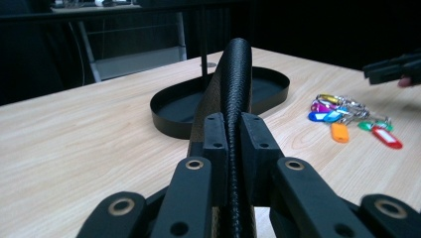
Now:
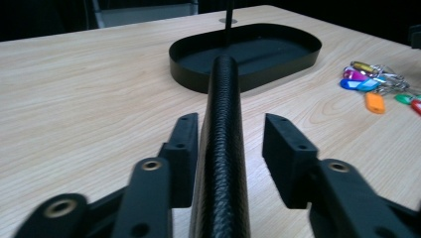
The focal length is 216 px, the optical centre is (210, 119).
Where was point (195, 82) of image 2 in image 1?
[174, 130]
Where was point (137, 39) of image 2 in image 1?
[124, 91]
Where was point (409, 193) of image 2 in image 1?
hidden
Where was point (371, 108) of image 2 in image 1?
[336, 138]
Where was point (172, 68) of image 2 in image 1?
[154, 118]
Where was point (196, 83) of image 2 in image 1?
[175, 131]
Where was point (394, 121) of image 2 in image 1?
[357, 148]
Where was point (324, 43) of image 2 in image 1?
[294, 78]
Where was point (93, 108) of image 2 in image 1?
[81, 164]
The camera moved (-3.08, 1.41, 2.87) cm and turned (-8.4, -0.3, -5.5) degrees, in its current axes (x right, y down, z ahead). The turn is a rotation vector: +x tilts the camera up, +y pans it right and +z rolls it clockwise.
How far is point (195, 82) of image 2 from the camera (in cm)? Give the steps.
In image 1: (174, 130)
Lens distortion: small
Without the rotation = (174, 130) rotated by (8.4, 0.3, 5.5) degrees = (176, 95)
Disparity in x = 176 − 195 = -19 px
Pixels from centre = 176 − 210 = -34 px
Depth = (focal length × move right − pixels from centre × move ahead) / disparity = (216 × (-3.08) − (-34) × 2.87) / (-19) = (-665.28 − (-97.58)) / (-19) = -567.7 / (-19) = 29.9 cm
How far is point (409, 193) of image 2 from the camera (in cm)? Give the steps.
In image 1: hidden, so can't triangulate
Depth ≈ 19.3 cm
